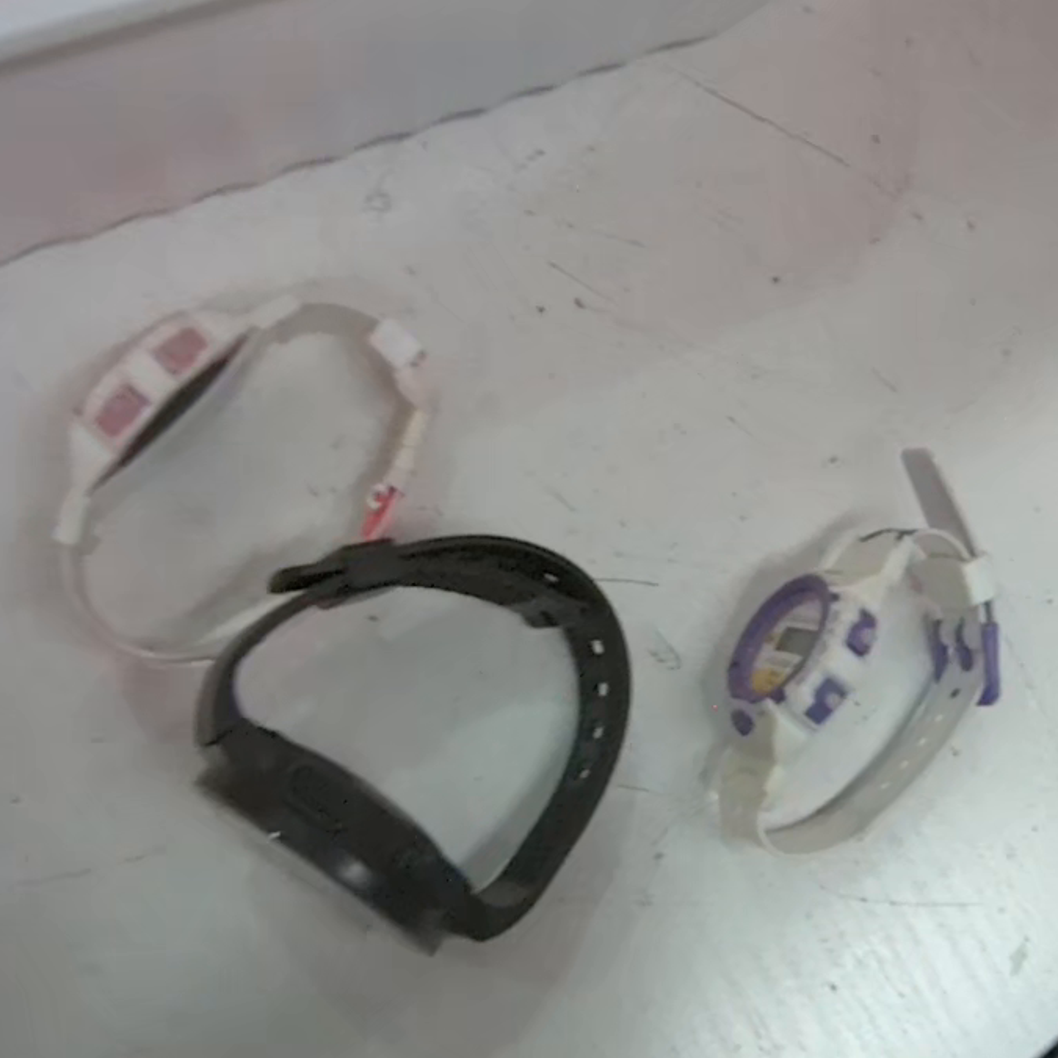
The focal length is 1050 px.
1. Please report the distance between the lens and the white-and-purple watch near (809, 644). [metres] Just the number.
0.18
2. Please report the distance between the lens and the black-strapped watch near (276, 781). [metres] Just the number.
0.15
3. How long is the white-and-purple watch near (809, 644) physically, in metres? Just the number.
0.07
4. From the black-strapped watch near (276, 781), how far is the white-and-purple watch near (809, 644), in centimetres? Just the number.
9
